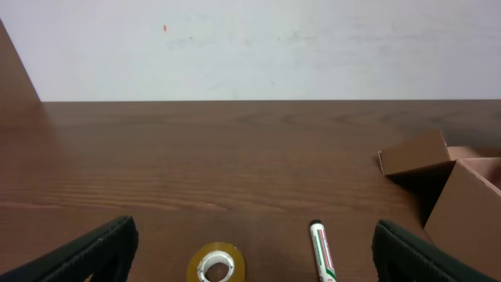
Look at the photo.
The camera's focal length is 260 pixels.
Question: For alignment with the loose marker at column 321, row 252, how much vertical motion in the tool frame does the gripper need?
Answer: down by 13.9 cm

Question: For alignment with the box at column 470, row 204, would you move the gripper left or right?
Answer: right

Question: Is the tape at column 218, row 265 inside 15 cm of the manipulator's finger tips?
Answer: nope

Question: In this wrist-cam shot, is the loose marker at column 321, row 252 on the left or the right side of the fingers?
Answer: right

